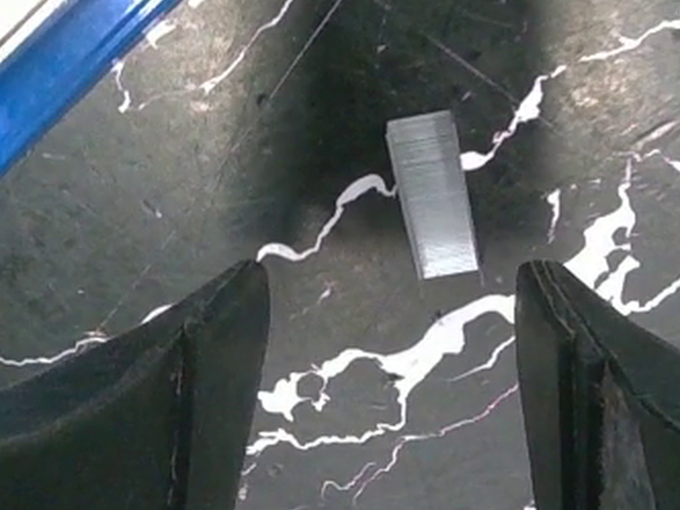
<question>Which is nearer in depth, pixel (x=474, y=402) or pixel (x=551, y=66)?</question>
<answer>pixel (x=551, y=66)</answer>
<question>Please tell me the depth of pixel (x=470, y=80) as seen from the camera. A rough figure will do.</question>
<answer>146 millimetres</answer>
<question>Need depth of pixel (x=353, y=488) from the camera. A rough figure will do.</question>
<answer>194 millimetres</answer>
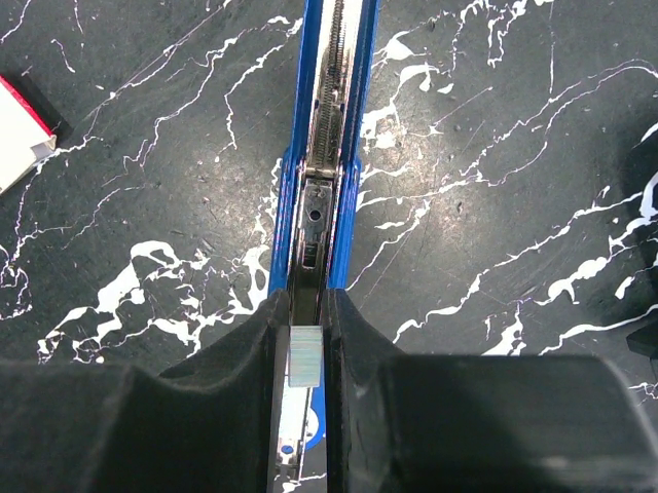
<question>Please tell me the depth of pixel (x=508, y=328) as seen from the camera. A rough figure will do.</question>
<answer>191 millimetres</answer>
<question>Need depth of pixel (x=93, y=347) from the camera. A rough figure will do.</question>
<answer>199 millimetres</answer>
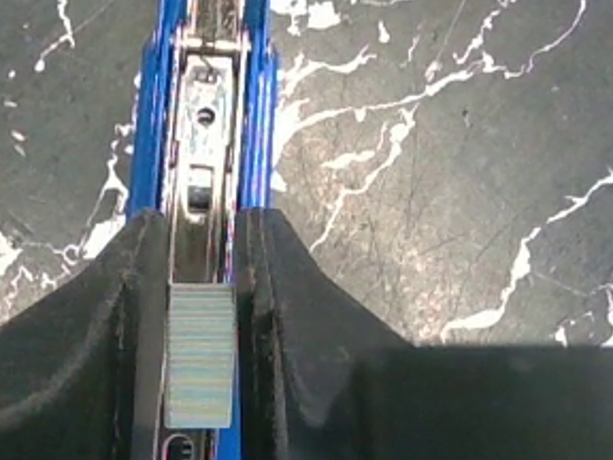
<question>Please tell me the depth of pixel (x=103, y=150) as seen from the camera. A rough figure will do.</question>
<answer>199 millimetres</answer>
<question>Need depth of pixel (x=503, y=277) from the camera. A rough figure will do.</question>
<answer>211 millimetres</answer>
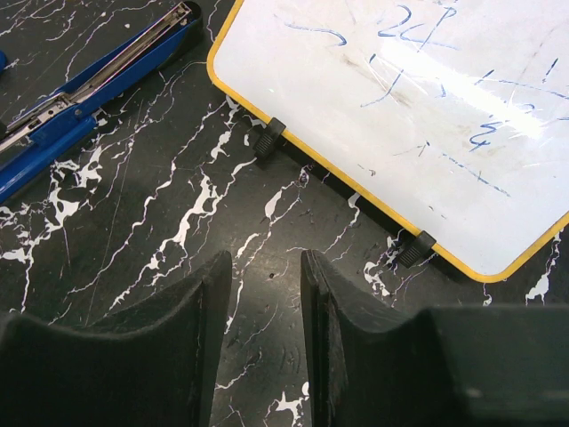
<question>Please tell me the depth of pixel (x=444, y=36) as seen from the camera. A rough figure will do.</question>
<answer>243 millimetres</answer>
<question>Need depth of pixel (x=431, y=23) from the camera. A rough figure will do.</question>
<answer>243 millimetres</answer>
